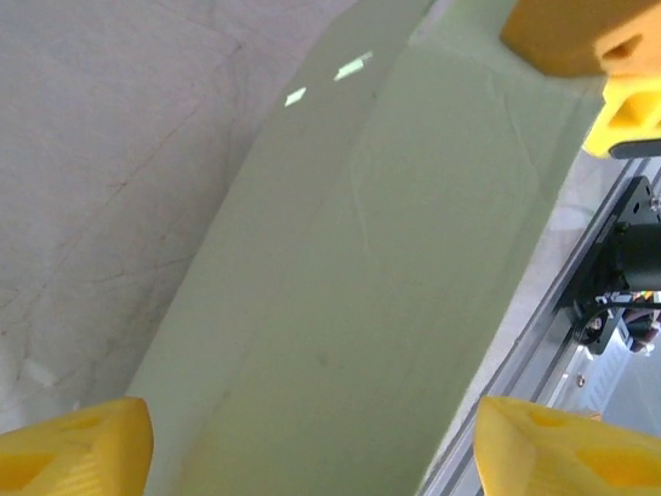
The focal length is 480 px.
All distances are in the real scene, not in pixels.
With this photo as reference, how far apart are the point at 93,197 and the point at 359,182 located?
5.93 inches

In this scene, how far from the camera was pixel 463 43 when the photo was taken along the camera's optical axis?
9.4cm

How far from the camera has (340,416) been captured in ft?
0.279

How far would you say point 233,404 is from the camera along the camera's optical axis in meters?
0.093

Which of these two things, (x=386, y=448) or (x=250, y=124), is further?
(x=250, y=124)

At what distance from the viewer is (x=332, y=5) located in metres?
0.282

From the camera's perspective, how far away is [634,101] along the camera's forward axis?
0.344 feet

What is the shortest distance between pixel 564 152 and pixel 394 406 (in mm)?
53

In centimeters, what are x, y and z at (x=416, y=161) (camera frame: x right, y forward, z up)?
(1.6, 9.1, 1.6)

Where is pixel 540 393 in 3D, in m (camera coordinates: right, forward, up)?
(0.168, 0.387, -0.116)

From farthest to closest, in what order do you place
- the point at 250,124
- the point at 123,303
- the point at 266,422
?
the point at 250,124 > the point at 123,303 > the point at 266,422

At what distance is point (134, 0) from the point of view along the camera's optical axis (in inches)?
8.38

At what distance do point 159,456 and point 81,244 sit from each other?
0.118 meters

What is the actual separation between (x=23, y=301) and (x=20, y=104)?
7.9cm

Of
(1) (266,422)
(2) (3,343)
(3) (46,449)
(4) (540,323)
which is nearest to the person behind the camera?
(3) (46,449)

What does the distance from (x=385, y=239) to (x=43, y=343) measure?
6.43 inches

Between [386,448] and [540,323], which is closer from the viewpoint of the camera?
[386,448]

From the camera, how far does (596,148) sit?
0.113 meters

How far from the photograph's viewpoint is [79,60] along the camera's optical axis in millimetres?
198

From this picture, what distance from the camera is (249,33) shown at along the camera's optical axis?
0.248 meters

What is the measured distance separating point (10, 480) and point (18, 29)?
187 mm

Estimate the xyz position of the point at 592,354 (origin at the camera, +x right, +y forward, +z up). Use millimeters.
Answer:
(233, 432, -95)

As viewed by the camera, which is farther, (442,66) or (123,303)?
(123,303)
